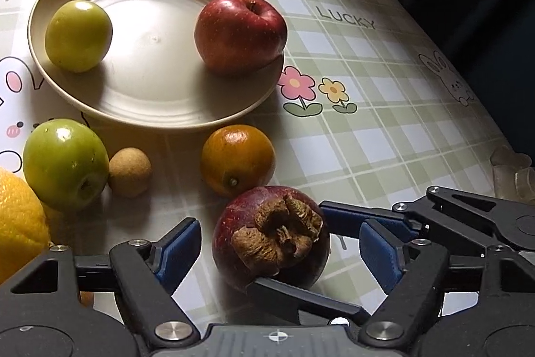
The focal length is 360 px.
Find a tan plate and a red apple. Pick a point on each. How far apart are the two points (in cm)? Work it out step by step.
Tan plate: at (151, 79), depth ≈ 23.9 cm
Red apple: at (239, 34), depth ≈ 22.5 cm
Offset across the image ≈ 6.9 cm
Depth offset = 23.9 - 22.5 = 1.4 cm
Distance = sqrt(offset across the image^2 + depth offset^2) = sqrt(6.9^2 + 1.4^2) = 7.0 cm
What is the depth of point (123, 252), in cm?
9.5
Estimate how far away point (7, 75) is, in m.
0.190
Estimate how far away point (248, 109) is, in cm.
22.5
